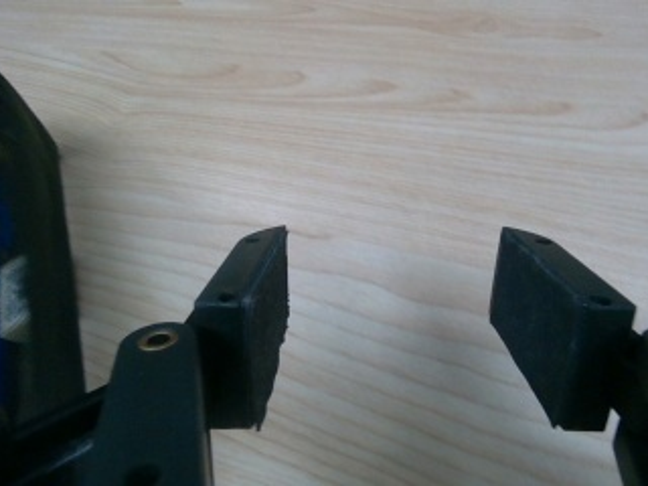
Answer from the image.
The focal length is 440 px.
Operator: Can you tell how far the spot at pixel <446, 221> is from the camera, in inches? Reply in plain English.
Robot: Measured from the camera, the spot at pixel <446, 221> is 6.9 in away.
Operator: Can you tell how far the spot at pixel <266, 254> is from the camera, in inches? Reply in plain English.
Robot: Measured from the camera, the spot at pixel <266, 254> is 3.6 in away.
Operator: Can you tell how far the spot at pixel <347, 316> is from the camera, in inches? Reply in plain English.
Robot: Measured from the camera, the spot at pixel <347, 316> is 6.4 in away.
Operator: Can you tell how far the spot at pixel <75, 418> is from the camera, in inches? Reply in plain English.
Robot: Measured from the camera, the spot at pixel <75, 418> is 2.6 in away.
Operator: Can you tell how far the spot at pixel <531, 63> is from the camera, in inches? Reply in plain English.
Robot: Measured from the camera, the spot at pixel <531, 63> is 8.6 in away.
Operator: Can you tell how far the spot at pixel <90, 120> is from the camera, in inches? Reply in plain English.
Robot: Measured from the camera, the spot at pixel <90, 120> is 9.8 in away.
